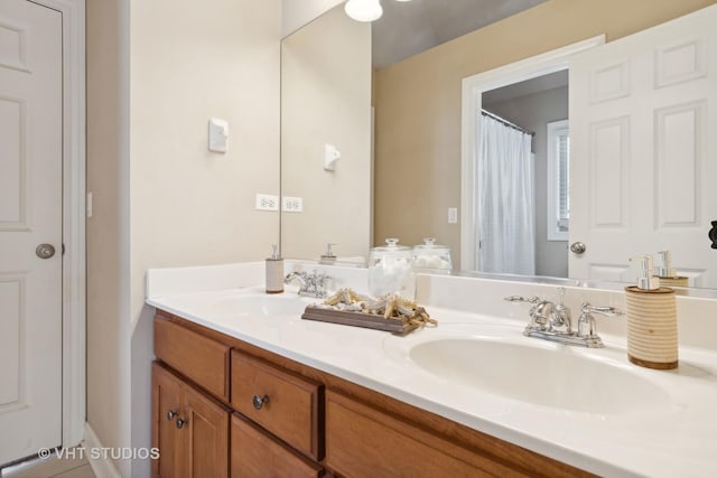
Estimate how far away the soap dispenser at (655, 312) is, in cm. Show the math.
Opposite edges: (649, 255), (653, 369)
Real size ≈ 19.6 cm
Size in pixels = √((653 − 649)² + (369 − 255)²) = 114 px
Focal length ≈ 370 px
Distance = focal length × real size ÷ size in pixels = 370 × 19.6 ÷ 114 = 63.6 cm
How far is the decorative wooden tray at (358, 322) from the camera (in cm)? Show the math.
Opposite edges: (304, 310), (414, 329)
Real size ≈ 28.3 cm
Size in pixels = √((414 − 304)² + (329 − 310)²) = 112 px
Distance = focal length × real size ÷ size in pixels = 370 × 28.3 ÷ 112 = 93.5 cm
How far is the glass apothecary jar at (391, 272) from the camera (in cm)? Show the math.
Opposite edges: (390, 238), (390, 295)
Real size ≈ 17.5 cm
Size in pixels = 295 − 238 = 57 px
Distance = focal length × real size ÷ size in pixels = 370 × 17.5 ÷ 57 = 113.6 cm
